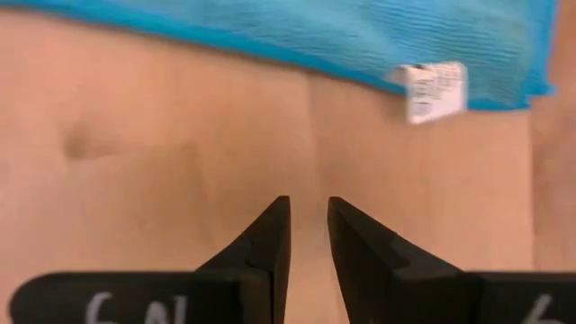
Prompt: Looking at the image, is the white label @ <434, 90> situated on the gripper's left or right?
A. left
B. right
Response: B

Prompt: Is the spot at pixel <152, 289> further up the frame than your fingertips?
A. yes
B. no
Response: B

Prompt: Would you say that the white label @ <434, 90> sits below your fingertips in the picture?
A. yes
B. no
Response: B

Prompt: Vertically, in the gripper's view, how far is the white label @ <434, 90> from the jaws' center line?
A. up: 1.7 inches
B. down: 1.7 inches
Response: A

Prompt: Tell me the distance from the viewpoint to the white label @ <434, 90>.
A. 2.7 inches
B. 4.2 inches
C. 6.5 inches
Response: B

